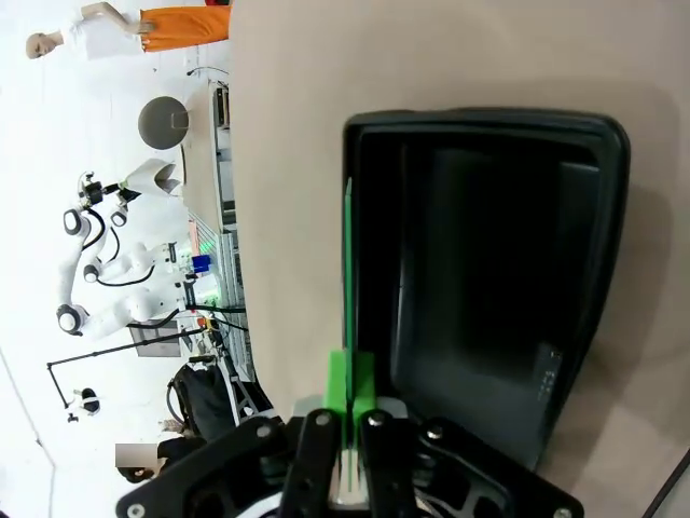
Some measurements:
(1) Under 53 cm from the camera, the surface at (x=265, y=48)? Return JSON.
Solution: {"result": true}
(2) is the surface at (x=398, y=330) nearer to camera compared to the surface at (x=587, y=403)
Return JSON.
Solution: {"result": false}
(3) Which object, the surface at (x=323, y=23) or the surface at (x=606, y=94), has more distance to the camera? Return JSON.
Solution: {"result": "surface at (x=323, y=23)"}
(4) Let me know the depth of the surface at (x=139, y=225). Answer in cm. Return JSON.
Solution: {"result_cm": 263.7}
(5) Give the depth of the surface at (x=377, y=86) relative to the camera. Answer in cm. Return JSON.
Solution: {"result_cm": 20.8}
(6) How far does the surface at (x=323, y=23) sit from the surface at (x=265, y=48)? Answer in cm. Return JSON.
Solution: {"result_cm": 13.2}
